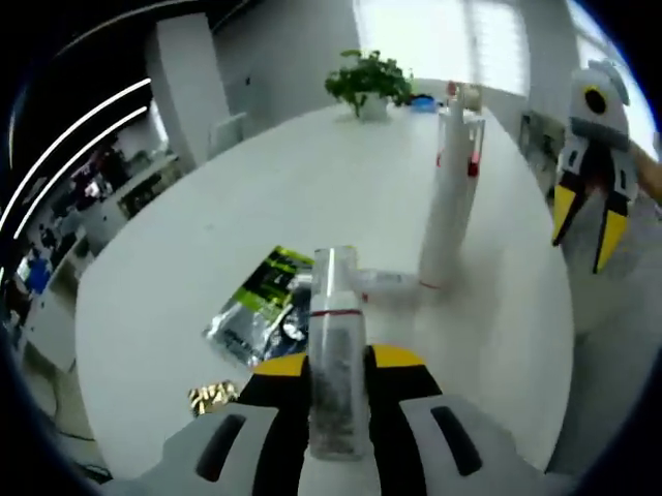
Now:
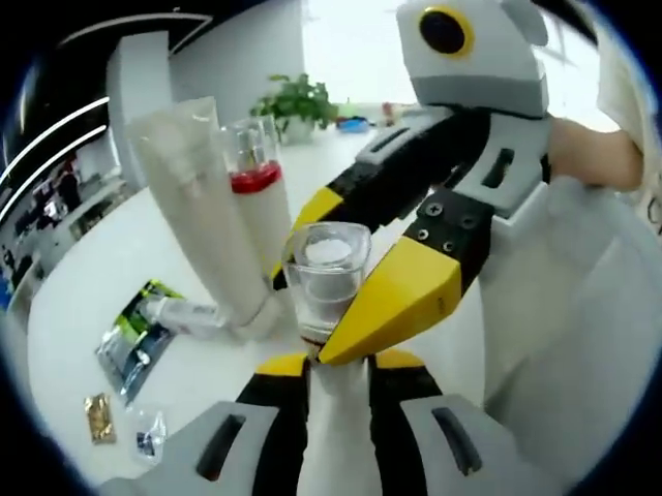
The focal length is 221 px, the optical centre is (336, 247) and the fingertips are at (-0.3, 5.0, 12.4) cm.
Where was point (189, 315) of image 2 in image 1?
[373, 284]
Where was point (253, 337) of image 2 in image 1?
[430, 301]
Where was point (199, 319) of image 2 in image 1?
[386, 288]
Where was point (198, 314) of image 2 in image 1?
[383, 283]
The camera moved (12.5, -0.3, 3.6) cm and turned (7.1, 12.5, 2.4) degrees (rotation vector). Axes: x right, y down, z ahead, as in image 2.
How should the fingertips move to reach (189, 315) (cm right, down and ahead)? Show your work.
In image 1: (373, 284)
Lens distortion: too large to triangulate
Estimated depth ≈ 16.1 cm
Right of the camera ≈ -13.3 cm
Down from the camera ≈ 6.2 cm
From the fingertips = (right, down, depth) - fingertips = (-13.3, 6.2, 16.1) - (-0.3, 5.0, 12.4) = (-13.0, 1.2, 3.7) cm
Between the fingers? no
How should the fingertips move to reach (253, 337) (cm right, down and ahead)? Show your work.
In image 1: (430, 301)
Lens distortion: too large to triangulate
Estimated depth ≈ 17.0 cm
Right of the camera ≈ -7.1 cm
Down from the camera ≈ 7.8 cm
From the fingertips = (right, down, depth) - fingertips = (-7.1, 7.8, 17.0) - (-0.3, 5.0, 12.4) = (-6.8, 2.8, 4.6) cm
Between the fingers? no
